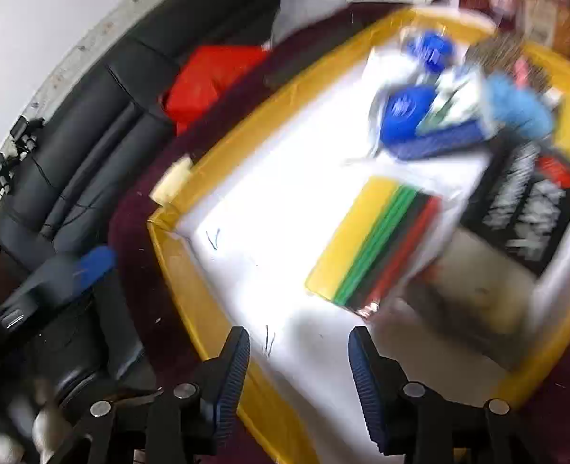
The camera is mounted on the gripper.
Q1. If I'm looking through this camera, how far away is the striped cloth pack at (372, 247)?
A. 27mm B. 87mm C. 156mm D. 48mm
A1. C

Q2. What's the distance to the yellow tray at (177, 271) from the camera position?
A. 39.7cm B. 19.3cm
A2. B

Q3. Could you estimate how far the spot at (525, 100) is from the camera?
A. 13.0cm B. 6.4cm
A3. A

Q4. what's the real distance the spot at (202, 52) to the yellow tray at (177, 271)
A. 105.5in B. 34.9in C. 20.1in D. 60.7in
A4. B

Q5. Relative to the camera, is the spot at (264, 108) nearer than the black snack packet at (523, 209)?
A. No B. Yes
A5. A

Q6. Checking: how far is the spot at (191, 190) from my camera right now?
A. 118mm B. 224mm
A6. B

